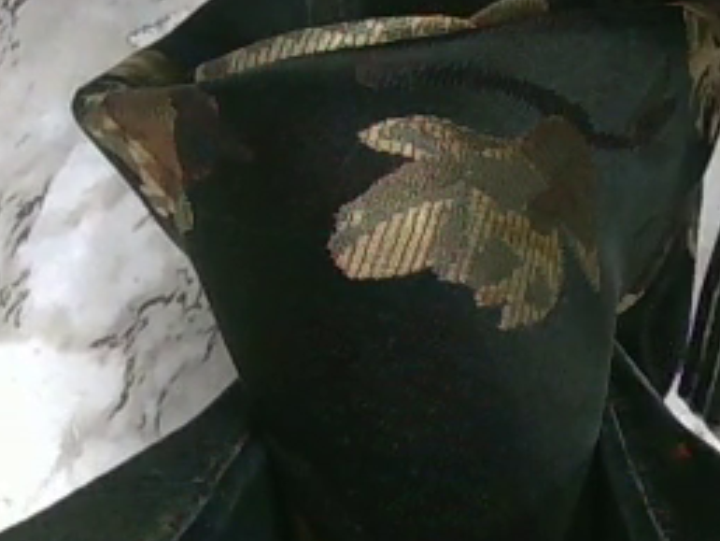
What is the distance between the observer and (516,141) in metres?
0.096

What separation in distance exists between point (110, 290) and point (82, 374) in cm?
1.4

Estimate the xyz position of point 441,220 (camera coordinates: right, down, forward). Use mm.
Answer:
(7, -4, 93)

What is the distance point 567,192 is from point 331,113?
0.024 metres

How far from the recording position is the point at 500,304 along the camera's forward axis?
0.096m

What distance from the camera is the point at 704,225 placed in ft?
0.657

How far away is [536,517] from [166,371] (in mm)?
93

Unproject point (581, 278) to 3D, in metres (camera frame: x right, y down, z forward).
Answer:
(0.021, 0.001, 0.103)

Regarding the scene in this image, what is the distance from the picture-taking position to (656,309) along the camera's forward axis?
13.0 cm

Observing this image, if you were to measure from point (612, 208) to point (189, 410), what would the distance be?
95 mm

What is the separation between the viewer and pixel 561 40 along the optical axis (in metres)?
0.098

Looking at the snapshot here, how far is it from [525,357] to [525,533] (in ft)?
0.054

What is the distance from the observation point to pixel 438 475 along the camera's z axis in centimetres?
9.9

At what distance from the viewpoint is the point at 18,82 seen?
186 mm

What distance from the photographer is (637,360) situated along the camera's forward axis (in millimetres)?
131

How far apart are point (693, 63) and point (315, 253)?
0.154ft

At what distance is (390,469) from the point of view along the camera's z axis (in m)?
0.099

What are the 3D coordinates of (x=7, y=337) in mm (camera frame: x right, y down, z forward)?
(-54, 10, 178)
